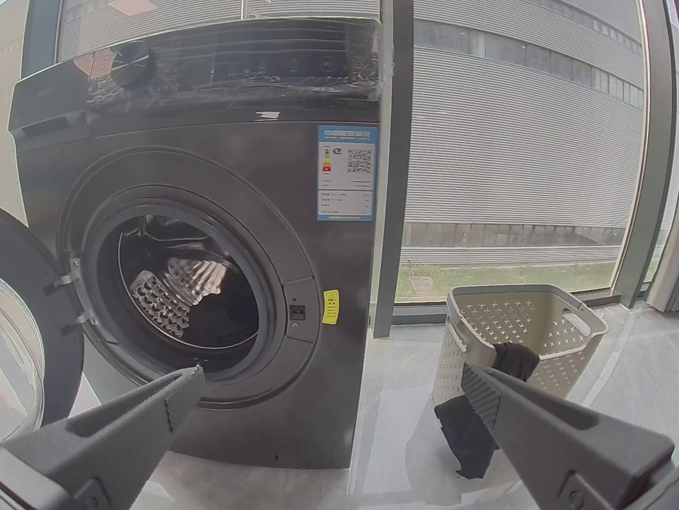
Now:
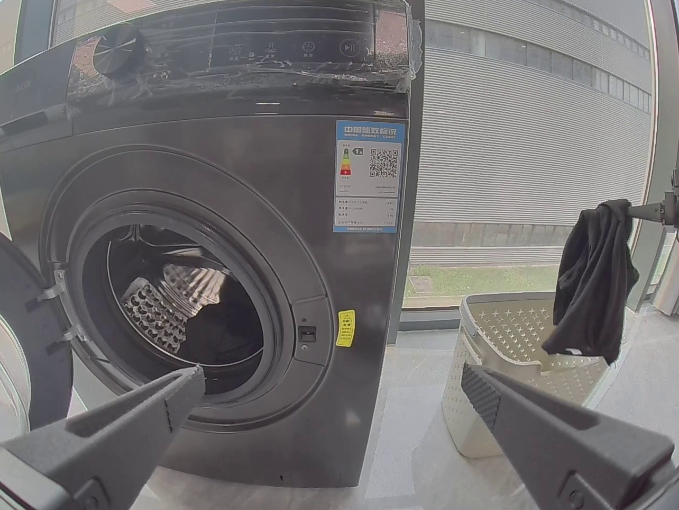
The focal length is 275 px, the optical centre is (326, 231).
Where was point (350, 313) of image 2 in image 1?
[334, 293]
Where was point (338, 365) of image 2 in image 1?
[325, 341]
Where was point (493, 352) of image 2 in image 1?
[477, 341]
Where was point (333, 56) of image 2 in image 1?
[314, 72]
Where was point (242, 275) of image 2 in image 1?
[240, 258]
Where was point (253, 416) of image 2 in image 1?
[249, 394]
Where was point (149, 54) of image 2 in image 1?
[160, 69]
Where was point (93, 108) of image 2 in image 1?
[110, 114]
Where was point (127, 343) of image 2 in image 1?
[135, 328]
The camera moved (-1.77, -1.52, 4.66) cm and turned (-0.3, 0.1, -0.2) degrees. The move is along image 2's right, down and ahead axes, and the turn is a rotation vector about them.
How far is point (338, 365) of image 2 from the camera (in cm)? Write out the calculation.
Same point in image 1: (325, 341)
Lens distortion: too large to triangulate
Depth by eye ≈ 33.8 cm
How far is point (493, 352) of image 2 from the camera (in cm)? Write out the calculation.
Same point in image 1: (477, 341)
Lens distortion: too large to triangulate
Depth by eye ≈ 44.4 cm
